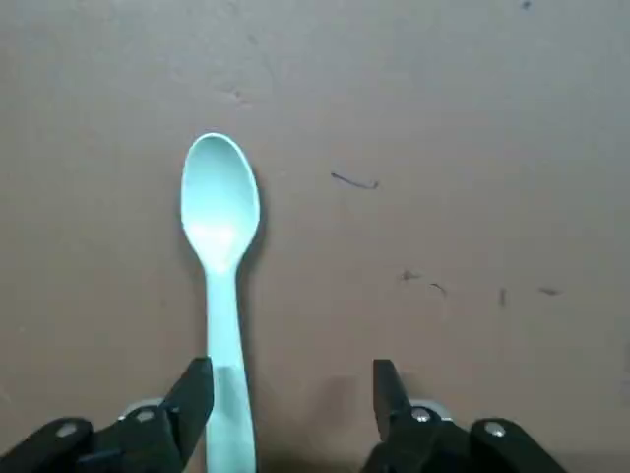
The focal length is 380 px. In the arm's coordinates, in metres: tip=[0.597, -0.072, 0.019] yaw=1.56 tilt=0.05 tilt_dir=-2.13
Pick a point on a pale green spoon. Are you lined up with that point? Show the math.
Pale green spoon: at (220, 237)
Going straight down, the gripper lands at: (297, 362)
Gap right in the picture ≈ -0.030 m
Gap up in the picture ≈ 0.056 m
Picture right, in the arm's axes = (cos(yaw), sin(yaw)) = (cos(1.56), sin(1.56)) = (0.011, 1.000)
Picture up, in the arm's axes = (-sin(yaw), cos(yaw)) = (-1.000, 0.011)
Move = gap right × picture right + gap up × picture up = -0.030 × (0.011, 1.000) + 0.056 × (-1.000, 0.011) = (-0.056, -0.029) m
Target = tip + move = (0.597, -0.072) + (-0.056, -0.029) = (0.541, -0.101) m
Distance to move = √((-0.056)² + (-0.029)²) = 0.063 m
Lined up (within 0.02 m)? 0.063 ≥ 0.02, so no
